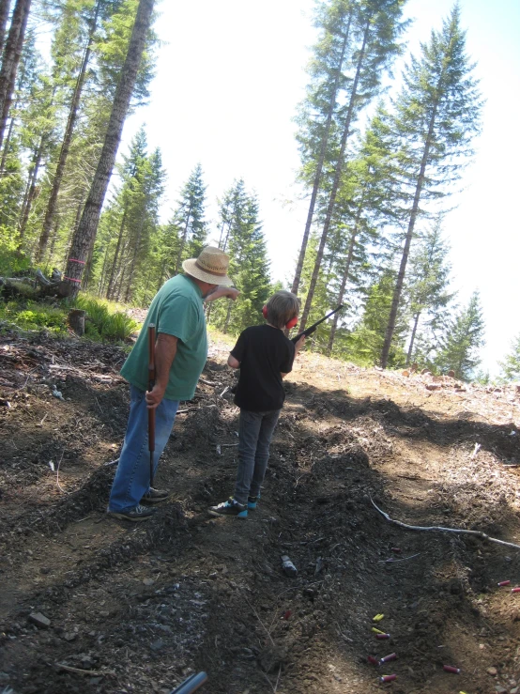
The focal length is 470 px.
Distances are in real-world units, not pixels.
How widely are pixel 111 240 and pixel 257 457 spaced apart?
153 feet

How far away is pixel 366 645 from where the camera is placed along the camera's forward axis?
294 centimetres

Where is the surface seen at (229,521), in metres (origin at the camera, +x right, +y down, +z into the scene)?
(-0.27, 1.52, 4.13)

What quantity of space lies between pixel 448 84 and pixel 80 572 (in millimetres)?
21997

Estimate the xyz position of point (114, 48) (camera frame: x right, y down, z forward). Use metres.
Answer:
(-5.28, -10.79, 17.17)

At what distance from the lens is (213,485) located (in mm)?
4773

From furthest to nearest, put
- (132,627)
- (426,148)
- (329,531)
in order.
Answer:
(426,148) > (329,531) > (132,627)

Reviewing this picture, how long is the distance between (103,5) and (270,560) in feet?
73.6

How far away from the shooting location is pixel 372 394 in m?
11.3

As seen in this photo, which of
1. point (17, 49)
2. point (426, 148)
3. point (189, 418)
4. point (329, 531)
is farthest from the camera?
point (426, 148)

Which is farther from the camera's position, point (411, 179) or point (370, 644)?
point (411, 179)

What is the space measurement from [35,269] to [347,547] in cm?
1069

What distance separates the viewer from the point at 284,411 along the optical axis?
326 inches

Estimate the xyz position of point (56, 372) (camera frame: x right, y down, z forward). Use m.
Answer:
(-2.74, 0.34, 6.39)

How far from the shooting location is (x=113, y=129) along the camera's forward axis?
8992 millimetres

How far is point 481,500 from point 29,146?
96.9 ft

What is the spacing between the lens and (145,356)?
3877 mm

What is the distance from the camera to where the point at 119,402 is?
635 cm

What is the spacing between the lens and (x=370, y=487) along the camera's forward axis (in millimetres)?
5258

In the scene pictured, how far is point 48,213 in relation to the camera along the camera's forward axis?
18.3 meters

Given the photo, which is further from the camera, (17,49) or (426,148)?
(426,148)

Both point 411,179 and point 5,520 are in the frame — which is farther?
point 411,179

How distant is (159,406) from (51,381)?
9.05 ft
